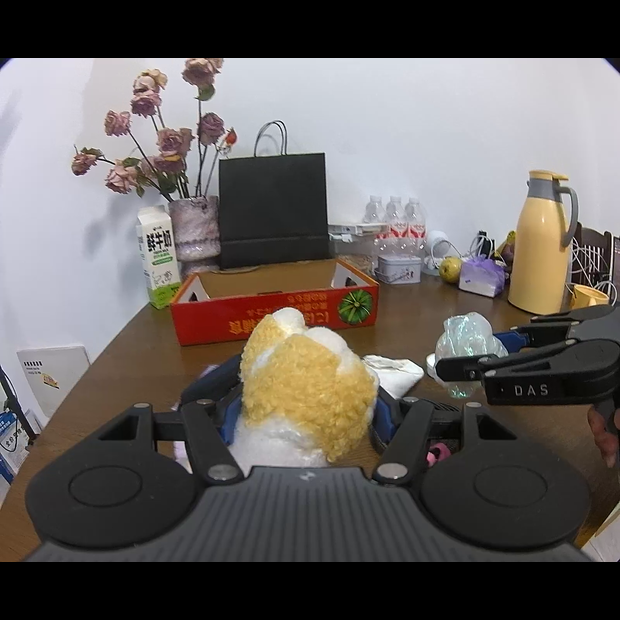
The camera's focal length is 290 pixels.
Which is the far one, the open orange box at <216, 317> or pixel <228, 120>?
Pixel <228, 120>
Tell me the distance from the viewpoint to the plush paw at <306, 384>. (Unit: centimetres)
Around 10.7 centimetres
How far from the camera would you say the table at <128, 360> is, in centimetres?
Around 39.0 centimetres
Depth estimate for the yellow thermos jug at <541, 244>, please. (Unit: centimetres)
Around 44.1 centimetres
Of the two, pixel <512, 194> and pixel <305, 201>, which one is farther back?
Pixel <512, 194>
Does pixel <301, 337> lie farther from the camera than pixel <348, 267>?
No
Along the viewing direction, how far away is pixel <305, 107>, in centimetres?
Around 64.2 centimetres
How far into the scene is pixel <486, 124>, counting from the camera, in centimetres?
Around 70.2 centimetres
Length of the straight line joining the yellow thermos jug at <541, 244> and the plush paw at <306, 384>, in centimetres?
Around 61.2 centimetres
